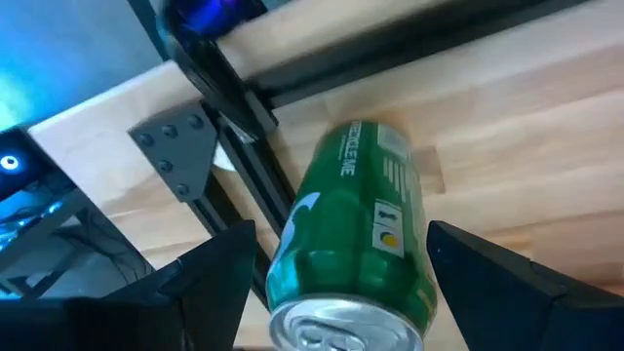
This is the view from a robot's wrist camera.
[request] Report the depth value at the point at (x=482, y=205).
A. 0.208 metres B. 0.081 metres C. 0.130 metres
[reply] A
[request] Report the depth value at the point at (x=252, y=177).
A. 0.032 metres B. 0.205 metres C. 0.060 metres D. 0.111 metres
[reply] B
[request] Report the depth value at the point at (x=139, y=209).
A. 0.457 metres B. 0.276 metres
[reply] B
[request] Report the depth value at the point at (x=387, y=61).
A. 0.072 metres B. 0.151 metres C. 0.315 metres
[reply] B
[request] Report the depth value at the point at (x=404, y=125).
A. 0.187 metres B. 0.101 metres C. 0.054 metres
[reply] A
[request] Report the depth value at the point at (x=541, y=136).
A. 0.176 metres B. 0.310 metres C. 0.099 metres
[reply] A
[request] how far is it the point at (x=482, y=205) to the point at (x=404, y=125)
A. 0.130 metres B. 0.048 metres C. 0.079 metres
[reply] C
